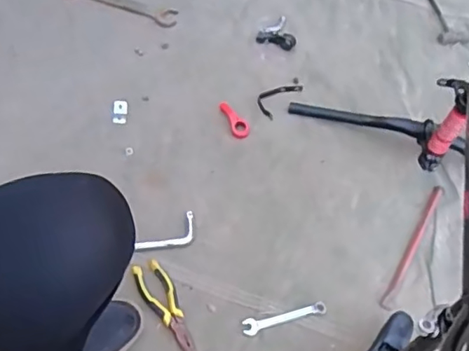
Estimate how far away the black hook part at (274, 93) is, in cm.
112.8
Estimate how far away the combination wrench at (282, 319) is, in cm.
89.0
